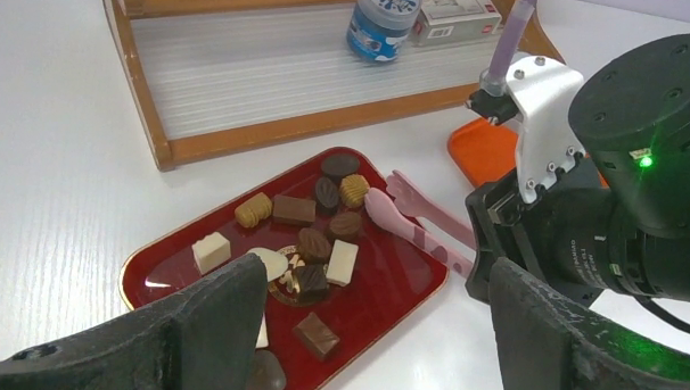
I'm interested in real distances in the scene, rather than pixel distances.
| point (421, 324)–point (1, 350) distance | 311 mm. |
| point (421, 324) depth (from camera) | 431 mm. |
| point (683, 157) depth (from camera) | 158 mm. |
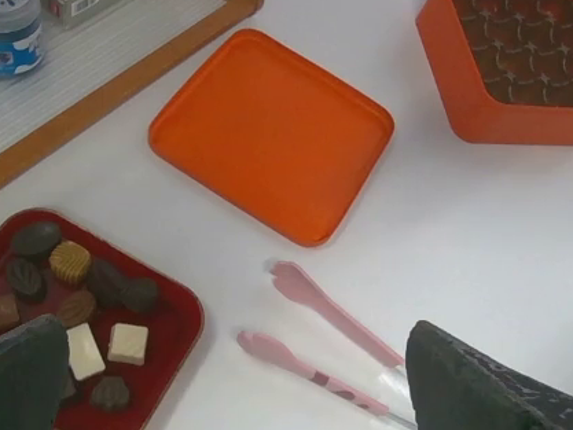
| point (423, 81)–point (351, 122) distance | 116 mm. |
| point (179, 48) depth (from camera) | 560 mm. |
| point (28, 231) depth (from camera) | 432 mm. |
